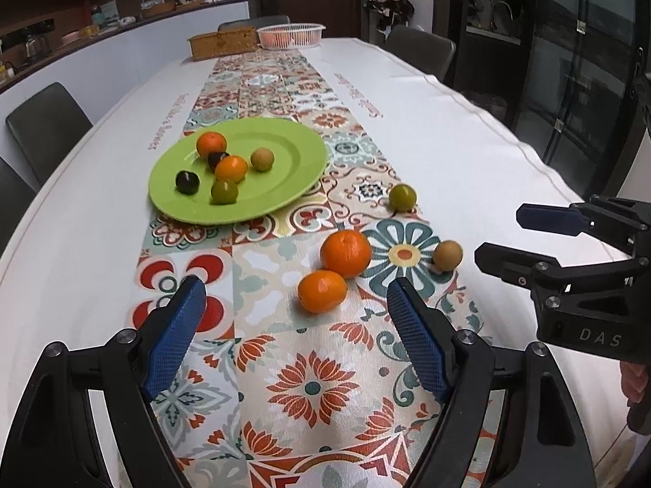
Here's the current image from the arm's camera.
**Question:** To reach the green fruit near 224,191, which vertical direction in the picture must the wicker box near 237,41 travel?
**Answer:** Down

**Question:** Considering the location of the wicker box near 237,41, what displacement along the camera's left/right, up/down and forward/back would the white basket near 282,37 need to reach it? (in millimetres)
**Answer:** Left: 171 millimetres, down: 2 millimetres and forward: 10 millimetres

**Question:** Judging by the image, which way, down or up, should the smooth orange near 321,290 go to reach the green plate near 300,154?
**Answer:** Up

